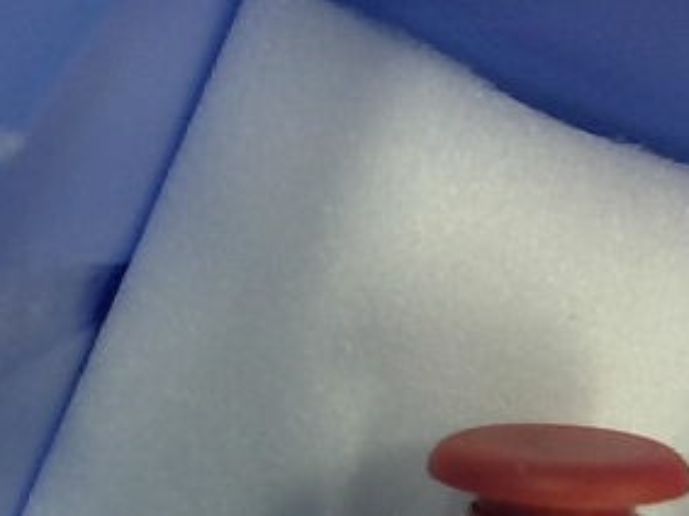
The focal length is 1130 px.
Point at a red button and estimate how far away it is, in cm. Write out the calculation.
Position in the image: (561, 514)
Opposite edges: (428, 471), (688, 493)
Size in pixels = sqrt((688 - 428)^2 + (493 - 471)^2) = 261 px
Actual size ≈ 3.8 cm
Depth = focal length * actual size / size in pixels = 1130 * 3.8 / 261 = 16.5 cm
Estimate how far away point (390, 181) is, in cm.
19.0
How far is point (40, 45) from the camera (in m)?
0.09
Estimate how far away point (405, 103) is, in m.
0.19
